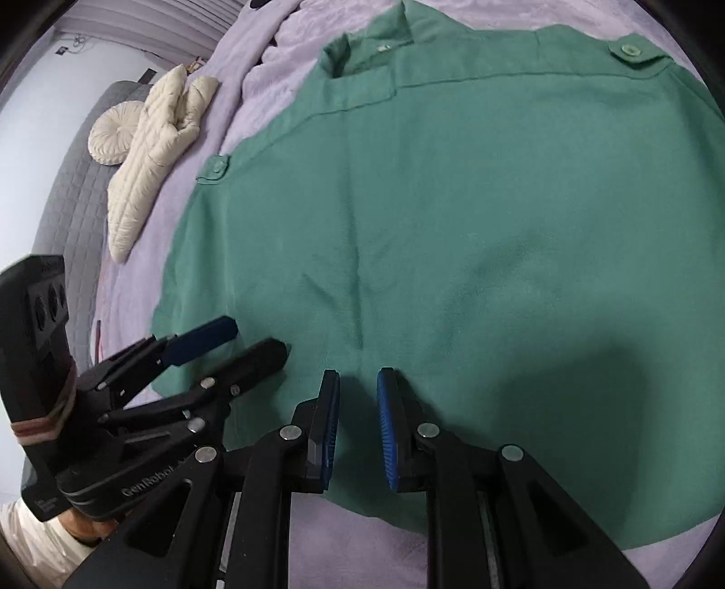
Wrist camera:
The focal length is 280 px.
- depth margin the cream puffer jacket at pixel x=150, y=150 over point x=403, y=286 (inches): 6
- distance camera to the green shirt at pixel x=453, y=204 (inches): 5
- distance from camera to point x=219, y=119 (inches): 12
